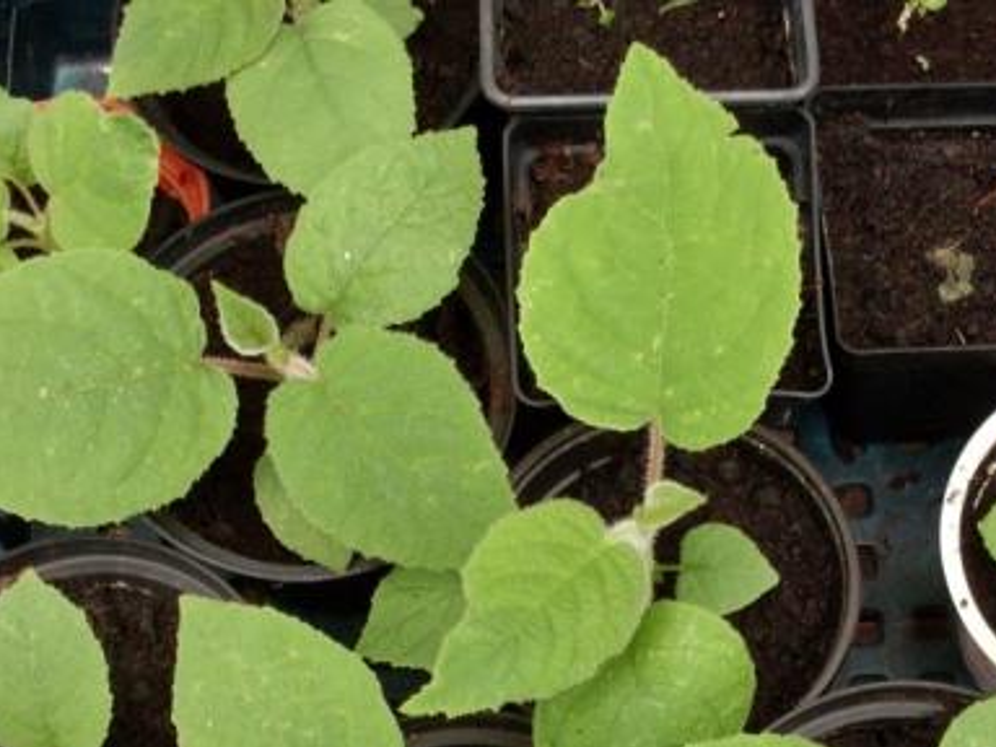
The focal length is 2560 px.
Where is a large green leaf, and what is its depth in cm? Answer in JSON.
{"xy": [667, 268], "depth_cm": 54.3}
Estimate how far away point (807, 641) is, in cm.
63.2
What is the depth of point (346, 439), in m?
0.58
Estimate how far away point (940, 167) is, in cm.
68.2
